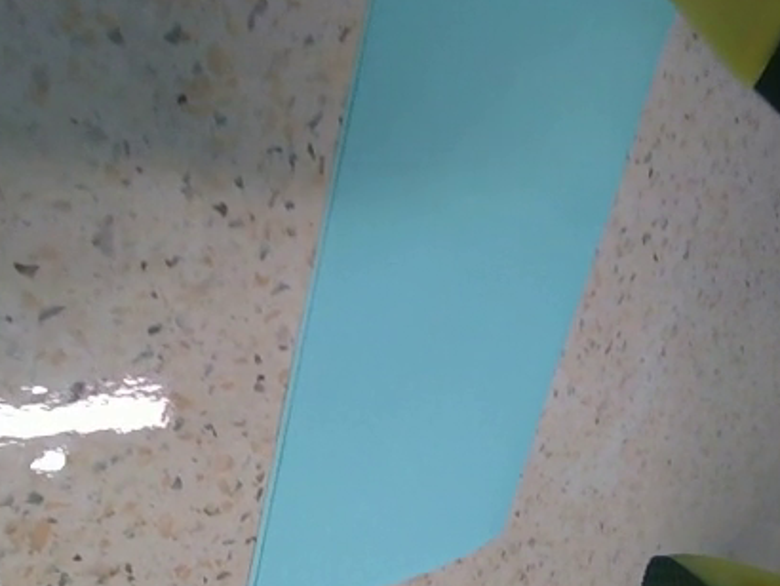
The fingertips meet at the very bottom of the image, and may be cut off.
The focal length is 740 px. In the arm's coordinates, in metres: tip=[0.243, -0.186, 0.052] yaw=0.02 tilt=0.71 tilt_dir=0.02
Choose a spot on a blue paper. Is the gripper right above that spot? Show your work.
Blue paper: pixel (516, 29)
Where the gripper would land: (149, 431)
Gap right in the picture ≈ 0.085 m
Gap up in the picture ≈ 0.056 m
Picture right, in the arm's axes = (cos(yaw), sin(yaw)) = (cos(0.02), sin(0.02)) = (1.000, 0.020)
Picture up, in the arm's axes = (-sin(yaw), cos(yaw)) = (-0.020, 1.000)
Move = gap right * picture right + gap up * picture up = 0.085 * (1.000, 0.020) + 0.056 * (-0.020, 1.000) = (0.084, 0.058) m
Goal = tip + move = (0.243, -0.186) + (0.084, 0.058) = (0.327, -0.128) m
Distance to move = sqrt(0.084^2 + 0.058^2) = 0.102 m
Lined up (within 0.02 m)? 0.102 >= 0.02, so no
